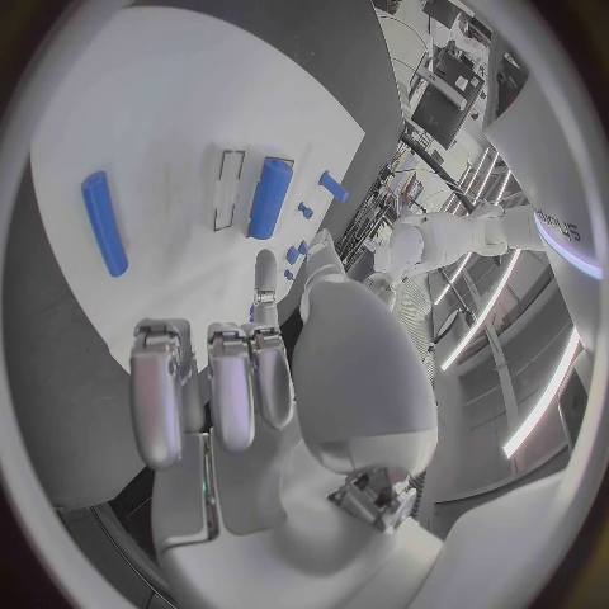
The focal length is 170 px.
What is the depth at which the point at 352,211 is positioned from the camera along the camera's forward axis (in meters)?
0.56

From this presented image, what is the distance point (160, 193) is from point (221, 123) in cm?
5.3

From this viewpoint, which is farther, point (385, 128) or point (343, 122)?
point (385, 128)

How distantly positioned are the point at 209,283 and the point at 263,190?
102 millimetres

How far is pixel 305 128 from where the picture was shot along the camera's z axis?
0.14 m

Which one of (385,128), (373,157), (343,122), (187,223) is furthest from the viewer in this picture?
(373,157)

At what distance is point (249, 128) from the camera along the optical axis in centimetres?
9.9

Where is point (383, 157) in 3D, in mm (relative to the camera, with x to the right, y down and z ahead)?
(274, -379, 433)

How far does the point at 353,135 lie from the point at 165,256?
0.28m

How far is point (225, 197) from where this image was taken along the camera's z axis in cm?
12.3

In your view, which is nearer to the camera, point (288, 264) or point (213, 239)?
point (213, 239)

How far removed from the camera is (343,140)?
20.1 centimetres

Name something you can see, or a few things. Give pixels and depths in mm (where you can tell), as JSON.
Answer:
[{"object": "bar", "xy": [104, 222]}, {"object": "block", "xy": [269, 197], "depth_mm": 133}]

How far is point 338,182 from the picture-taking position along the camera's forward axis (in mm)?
281

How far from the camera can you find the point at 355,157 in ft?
0.94

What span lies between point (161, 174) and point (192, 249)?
63 mm

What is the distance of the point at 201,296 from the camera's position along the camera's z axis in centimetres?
17.4

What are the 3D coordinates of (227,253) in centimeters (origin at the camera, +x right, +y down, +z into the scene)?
(-7.7, -4.5, 17.4)
